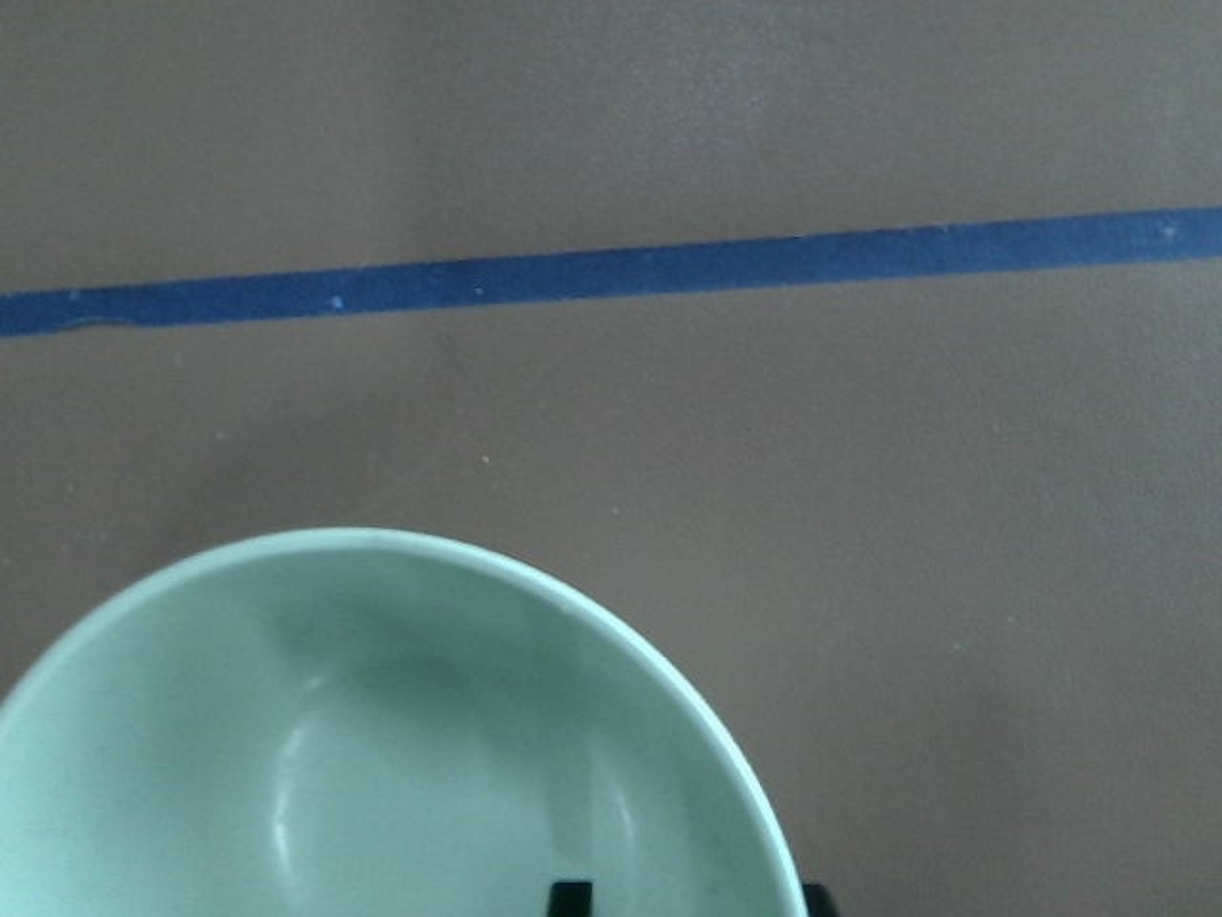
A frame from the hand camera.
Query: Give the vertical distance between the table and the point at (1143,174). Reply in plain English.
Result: It's 0.0in up.
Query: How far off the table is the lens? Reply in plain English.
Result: The camera is at 7.1in.
